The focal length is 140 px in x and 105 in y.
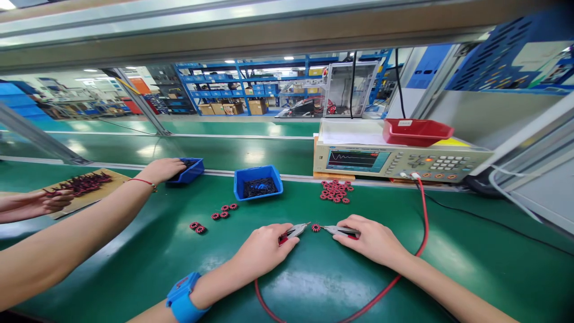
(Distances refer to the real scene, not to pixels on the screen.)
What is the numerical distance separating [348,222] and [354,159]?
8.92 inches

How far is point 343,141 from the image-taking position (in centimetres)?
40.0

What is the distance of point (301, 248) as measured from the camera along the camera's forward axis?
0.279 metres

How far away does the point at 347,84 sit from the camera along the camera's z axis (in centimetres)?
143.2

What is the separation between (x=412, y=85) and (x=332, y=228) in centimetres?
105.4

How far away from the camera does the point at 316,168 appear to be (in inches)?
17.85

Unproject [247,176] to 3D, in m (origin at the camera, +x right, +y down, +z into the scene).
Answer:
(-0.130, 0.048, 0.437)

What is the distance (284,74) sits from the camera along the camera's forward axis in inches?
221.93

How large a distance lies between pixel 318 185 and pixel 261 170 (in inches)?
7.39

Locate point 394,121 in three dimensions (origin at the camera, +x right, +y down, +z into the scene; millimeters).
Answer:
(314, -171, 423)

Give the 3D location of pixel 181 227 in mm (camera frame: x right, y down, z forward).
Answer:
(-254, 196, 329)

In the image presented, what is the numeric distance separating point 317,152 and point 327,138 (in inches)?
2.47

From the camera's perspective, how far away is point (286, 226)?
0.268 metres

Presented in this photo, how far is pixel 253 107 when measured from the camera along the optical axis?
13.899 feet

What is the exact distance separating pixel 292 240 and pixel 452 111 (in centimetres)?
79.9

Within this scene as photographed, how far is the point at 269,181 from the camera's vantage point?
45.5 cm

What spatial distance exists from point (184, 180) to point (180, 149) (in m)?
0.839

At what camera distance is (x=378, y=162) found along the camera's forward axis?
398 mm
